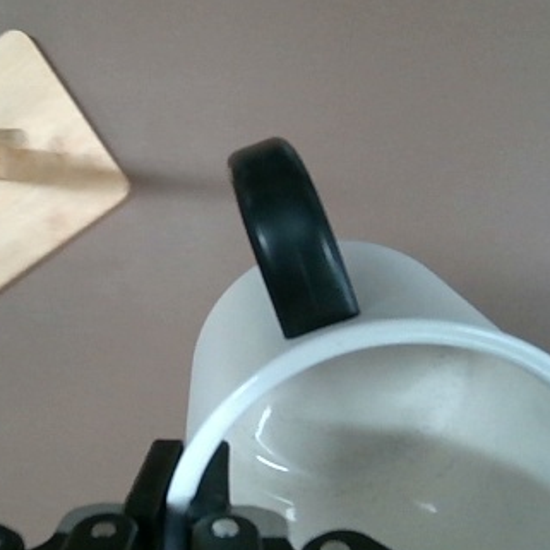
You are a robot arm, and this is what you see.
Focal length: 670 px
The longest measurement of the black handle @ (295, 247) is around 39 mm.
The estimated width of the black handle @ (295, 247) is 16 mm.
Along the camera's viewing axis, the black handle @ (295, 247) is 130 mm out.
